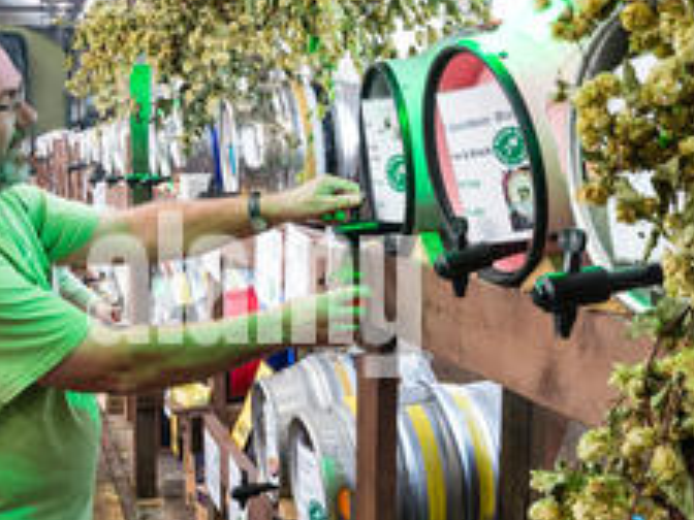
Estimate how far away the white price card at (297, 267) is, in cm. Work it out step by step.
Endpoints: (299, 228), (299, 298)
Real size ≈ 13.6 cm
Apparent size = 298 - 228 = 70 px
Focal length ≈ 1040 px
Depth = focal length × real size / apparent size = 1040 × 13.6 / 70 = 202.1 cm
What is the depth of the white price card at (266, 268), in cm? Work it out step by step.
Endpoints: (269, 230), (268, 307)
Real size ≈ 16.7 cm
Apparent size = √((269 - 268)² + (307 - 230)²) = 77 px
Depth = focal length × real size / apparent size = 1040 × 16.7 / 77 = 225.6 cm
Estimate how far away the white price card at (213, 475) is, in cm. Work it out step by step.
Endpoints: (212, 434), (213, 505)
Real size ≈ 20.2 cm
Apparent size = √((213 - 212)² + (505 - 434)²) = 71 px
Depth = focal length × real size / apparent size = 1040 × 20.2 / 71 = 295.9 cm
